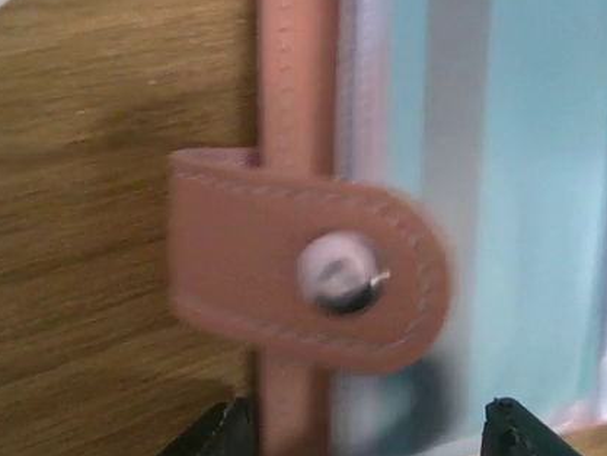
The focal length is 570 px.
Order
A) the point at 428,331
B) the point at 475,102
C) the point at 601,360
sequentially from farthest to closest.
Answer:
the point at 601,360
the point at 475,102
the point at 428,331

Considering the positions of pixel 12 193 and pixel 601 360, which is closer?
pixel 12 193

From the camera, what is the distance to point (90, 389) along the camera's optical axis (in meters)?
0.091

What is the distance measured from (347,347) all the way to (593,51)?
0.072 m

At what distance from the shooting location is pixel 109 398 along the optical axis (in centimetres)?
9.2

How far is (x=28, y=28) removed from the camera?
80mm

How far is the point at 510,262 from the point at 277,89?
0.050 metres

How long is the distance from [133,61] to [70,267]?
0.031 m

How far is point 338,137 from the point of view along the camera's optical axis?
89 mm

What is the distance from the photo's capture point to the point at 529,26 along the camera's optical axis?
93 mm

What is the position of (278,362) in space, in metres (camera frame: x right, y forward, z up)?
(-0.004, 0.096, -0.022)

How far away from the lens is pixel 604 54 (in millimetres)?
101

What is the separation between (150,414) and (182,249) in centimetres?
2.9

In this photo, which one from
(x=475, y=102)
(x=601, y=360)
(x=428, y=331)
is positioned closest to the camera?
(x=428, y=331)

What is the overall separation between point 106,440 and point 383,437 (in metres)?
0.045

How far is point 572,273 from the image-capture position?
0.105 metres

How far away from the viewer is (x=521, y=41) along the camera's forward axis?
0.306 ft

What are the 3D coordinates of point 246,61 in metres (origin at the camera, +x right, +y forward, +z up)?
(-0.009, 0.090, 0.026)

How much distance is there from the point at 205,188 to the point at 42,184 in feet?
0.076

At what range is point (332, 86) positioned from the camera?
8.9 centimetres

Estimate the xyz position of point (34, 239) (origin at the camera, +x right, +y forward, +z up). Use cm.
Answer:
(-3.8, 8.4, -0.2)

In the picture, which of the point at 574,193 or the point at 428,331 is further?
the point at 574,193
